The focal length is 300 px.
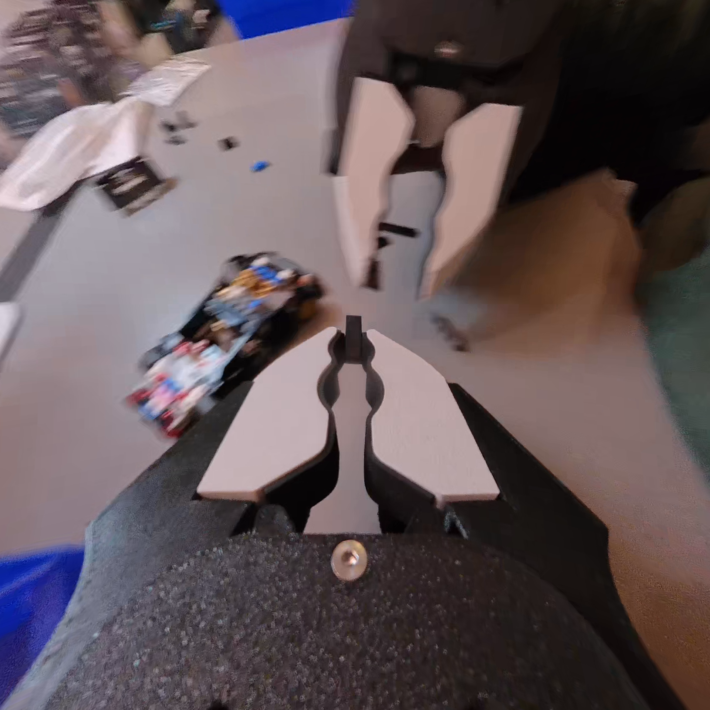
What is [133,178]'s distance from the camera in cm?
32.0

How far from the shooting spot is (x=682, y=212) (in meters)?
0.202

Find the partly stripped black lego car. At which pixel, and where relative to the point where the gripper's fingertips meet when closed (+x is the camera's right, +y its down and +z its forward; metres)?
(230, 338), offset (-0.087, -0.002, 0.068)

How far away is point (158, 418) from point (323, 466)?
177 millimetres

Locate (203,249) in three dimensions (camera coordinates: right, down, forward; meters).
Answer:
(-0.146, -0.103, 0.289)

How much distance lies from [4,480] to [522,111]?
402mm

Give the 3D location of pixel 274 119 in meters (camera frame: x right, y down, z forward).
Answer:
(-0.097, -0.283, 0.359)

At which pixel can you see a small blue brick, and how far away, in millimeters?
(259, 166), 321 millimeters

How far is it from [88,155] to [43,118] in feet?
0.396

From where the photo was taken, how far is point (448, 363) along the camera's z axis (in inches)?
7.91

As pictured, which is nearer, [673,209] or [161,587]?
[161,587]

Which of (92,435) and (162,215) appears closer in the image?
(92,435)

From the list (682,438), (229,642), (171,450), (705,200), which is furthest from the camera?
(705,200)

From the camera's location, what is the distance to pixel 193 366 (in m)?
0.205

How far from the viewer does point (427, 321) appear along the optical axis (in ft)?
0.709

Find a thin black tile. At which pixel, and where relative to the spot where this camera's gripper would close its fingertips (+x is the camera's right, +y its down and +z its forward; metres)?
(352, 345), offset (0.000, 0.006, -0.012)

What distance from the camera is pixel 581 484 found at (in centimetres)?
16.1

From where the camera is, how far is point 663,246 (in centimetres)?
19.6

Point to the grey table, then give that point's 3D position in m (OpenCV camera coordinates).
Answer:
(96,269), at (-0.264, -0.088, 0.304)

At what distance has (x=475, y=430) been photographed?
7.8 cm

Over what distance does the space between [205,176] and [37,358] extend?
24.5 cm

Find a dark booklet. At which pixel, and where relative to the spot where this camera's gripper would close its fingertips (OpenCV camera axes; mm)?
(130, 184), offset (-241, -174, 178)
